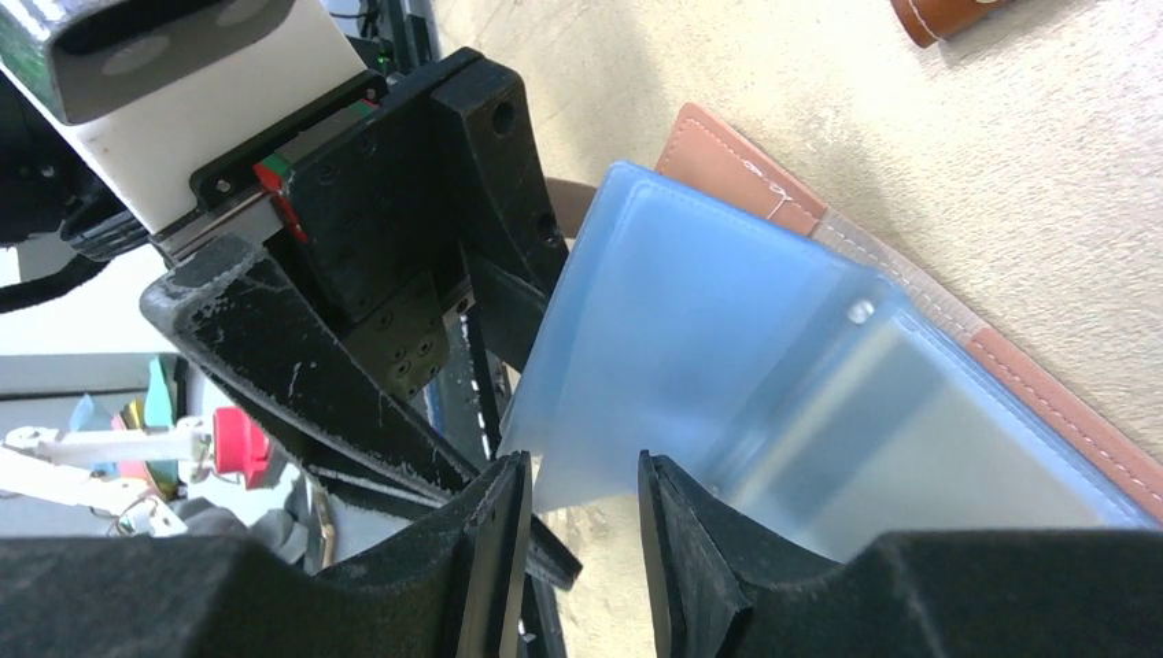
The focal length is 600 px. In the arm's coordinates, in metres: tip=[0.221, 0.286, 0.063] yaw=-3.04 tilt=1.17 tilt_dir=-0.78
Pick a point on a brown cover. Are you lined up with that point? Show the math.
Brown cover: at (712, 161)
Going straight down, the gripper lands at: (715, 464)
Offset right in the picture ≈ -0.005 m
Offset up in the picture ≈ 0.092 m
Picture right, in the arm's axes = (cos(yaw), sin(yaw)) = (cos(-3.04), sin(-3.04)) = (-0.995, -0.101)
Picture up, in the arm's axes = (-sin(yaw), cos(yaw)) = (0.101, -0.995)
Move = offset right * picture right + offset up * picture up = -0.005 * (-0.995, -0.101) + 0.092 * (0.101, -0.995) = (0.014, -0.091) m
Target = tip + move = (0.221, 0.286) + (0.014, -0.091) = (0.235, 0.195) m
Distance to move = sqrt(0.014^2 + (-0.091)^2) = 0.092 m
Lined up (within 0.02 m)? 0.092 >= 0.02, so no
